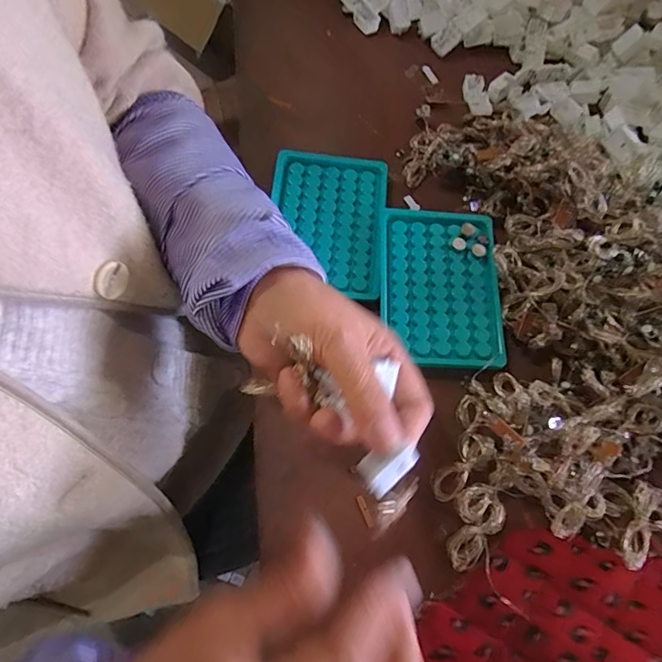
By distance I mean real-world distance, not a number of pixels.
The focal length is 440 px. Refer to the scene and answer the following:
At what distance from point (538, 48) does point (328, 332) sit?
424 millimetres

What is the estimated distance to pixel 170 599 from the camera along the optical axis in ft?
1.286

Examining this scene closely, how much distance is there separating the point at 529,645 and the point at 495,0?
1.858ft

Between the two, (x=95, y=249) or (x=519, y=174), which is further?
(x=519, y=174)

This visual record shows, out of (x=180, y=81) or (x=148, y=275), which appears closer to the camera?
(x=148, y=275)

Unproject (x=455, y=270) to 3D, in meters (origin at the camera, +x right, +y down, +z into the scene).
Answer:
(0.102, -0.049, 0.361)

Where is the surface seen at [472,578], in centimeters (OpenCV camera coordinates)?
(9.4, 16.4, 28.8)

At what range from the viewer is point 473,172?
0.394m

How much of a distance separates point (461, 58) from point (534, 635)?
0.510 meters

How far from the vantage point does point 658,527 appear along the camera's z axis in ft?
0.995

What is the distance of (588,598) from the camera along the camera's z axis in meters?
0.284

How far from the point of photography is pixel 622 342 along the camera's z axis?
31.3 centimetres

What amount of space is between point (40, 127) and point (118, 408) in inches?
6.25

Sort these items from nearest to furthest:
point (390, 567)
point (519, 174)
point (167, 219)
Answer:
1. point (390, 567)
2. point (167, 219)
3. point (519, 174)

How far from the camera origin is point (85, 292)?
247 millimetres

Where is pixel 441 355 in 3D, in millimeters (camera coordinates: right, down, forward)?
(84, 19, 334)

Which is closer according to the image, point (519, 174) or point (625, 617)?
point (625, 617)

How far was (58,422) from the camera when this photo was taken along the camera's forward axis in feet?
0.741

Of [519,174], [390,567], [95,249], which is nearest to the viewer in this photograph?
[390,567]

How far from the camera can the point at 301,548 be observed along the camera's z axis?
0.652 feet

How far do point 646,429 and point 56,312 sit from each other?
0.376 m

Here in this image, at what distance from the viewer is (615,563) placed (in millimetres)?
283

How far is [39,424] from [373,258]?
0.254 meters
